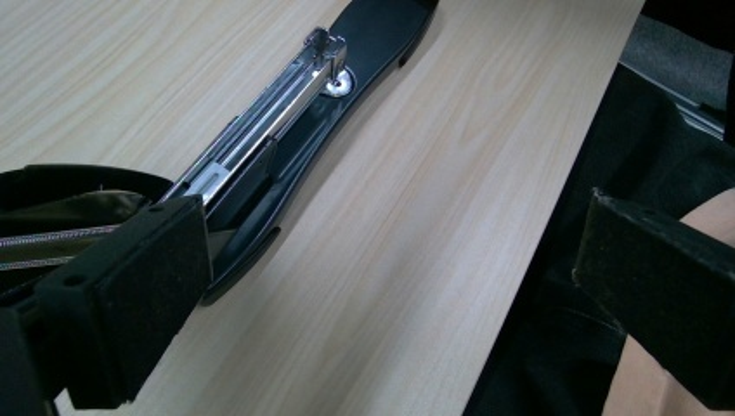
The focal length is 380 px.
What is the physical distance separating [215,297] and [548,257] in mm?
216

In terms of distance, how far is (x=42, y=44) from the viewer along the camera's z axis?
22.1 cm

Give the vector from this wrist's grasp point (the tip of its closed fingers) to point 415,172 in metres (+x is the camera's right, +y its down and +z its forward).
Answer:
(0.018, -0.023, 0.106)

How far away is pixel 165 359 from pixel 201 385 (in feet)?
0.07

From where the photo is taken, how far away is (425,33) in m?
0.25

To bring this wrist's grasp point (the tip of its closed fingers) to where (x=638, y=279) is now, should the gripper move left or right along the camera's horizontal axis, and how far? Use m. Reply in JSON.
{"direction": "right", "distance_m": 0.046}

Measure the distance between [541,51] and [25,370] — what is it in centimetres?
29.8

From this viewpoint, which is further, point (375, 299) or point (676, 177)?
point (676, 177)

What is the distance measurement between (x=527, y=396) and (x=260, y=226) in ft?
0.57

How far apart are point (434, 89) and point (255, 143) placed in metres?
0.13

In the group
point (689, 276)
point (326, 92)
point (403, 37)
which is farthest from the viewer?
point (403, 37)

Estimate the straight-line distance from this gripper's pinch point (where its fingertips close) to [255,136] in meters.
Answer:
0.09

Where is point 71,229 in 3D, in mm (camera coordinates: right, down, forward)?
(-89, 6, 112)

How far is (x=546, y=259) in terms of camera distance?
26.2 centimetres

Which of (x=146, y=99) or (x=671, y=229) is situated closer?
(x=671, y=229)

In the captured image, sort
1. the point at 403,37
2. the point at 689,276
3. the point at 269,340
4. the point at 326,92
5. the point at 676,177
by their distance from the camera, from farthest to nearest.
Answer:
1. the point at 676,177
2. the point at 403,37
3. the point at 326,92
4. the point at 269,340
5. the point at 689,276

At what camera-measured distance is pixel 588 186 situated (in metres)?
0.28

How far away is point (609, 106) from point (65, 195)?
355 mm

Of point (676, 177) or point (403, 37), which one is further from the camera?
point (676, 177)

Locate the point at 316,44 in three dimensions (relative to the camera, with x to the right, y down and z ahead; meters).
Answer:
(-0.025, -0.081, 0.185)

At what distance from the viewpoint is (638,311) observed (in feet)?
0.25

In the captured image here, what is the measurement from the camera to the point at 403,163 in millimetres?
218

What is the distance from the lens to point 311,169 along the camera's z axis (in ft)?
0.66

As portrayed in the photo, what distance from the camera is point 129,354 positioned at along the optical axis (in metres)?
0.06

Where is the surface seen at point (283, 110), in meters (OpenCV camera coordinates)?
(-0.039, -0.045, 0.173)

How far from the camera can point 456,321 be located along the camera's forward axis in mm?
192

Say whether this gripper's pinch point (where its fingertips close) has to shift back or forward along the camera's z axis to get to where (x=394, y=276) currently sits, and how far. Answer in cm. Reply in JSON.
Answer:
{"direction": "forward", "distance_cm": 8.4}
